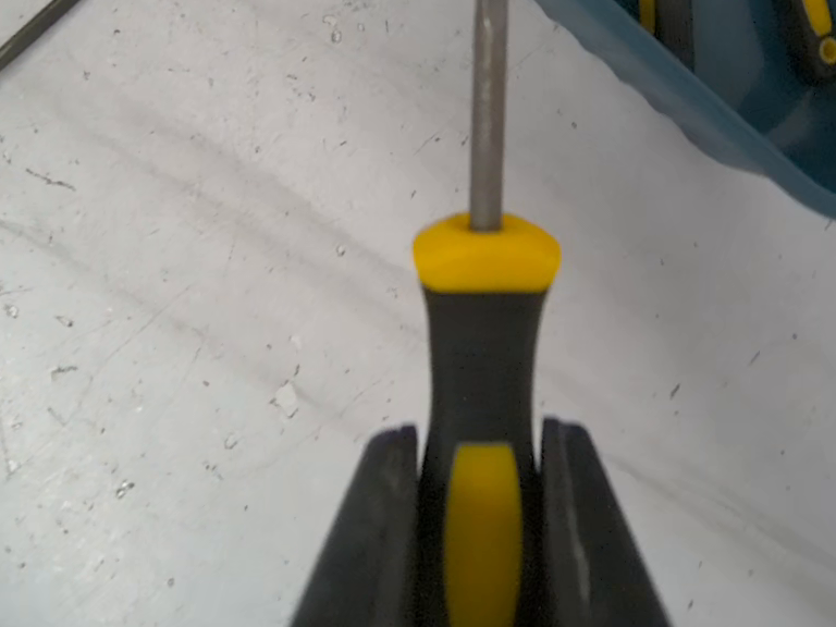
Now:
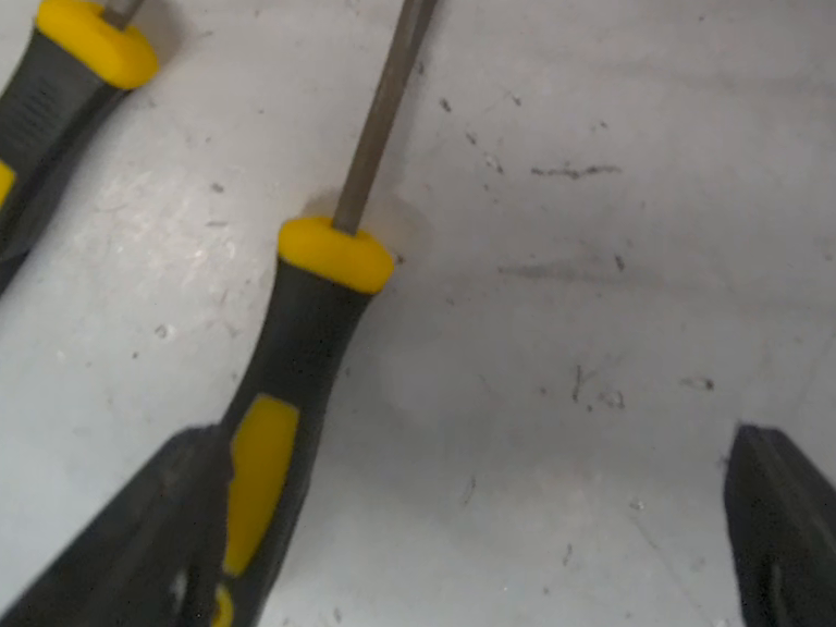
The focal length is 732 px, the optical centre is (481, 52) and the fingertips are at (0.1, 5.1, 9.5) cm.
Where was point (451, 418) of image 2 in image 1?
out of view
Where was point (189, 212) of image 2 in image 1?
out of view
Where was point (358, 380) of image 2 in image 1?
out of view
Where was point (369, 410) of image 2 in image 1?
out of view
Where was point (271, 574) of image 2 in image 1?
out of view
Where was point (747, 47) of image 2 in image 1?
[168, 156]
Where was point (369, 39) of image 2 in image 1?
out of view
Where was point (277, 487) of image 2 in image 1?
out of view
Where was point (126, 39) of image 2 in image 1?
out of view
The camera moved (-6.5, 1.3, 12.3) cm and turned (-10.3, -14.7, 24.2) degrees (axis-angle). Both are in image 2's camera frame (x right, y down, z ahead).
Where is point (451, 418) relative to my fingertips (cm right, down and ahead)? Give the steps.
In image 1: out of view, so can't triangulate
Depth by eye ≈ 11.5 cm
Right of the camera ≈ -0.5 cm
Down from the camera ≈ 5.4 cm
Offset = (right, down, depth) - fingertips = (-0.5, 5.4, 11.5) - (0.1, 5.1, 9.5) = (-0.6, 0.3, 2.0) cm
Would the fingertips close on that exact spot? no
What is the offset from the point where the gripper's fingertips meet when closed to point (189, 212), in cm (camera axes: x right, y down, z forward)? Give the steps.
In image 1: out of view, so can't triangulate
Depth by eye ≈ 11.4 cm
Right of the camera ≈ -4.5 cm
Down from the camera ≈ 2.3 cm
Offset = (right, down, depth) - fingertips = (-4.5, 2.3, 11.4) - (0.1, 5.1, 9.5) = (-4.6, -2.8, 1.9) cm
Would the fingertips close on that exact spot? no
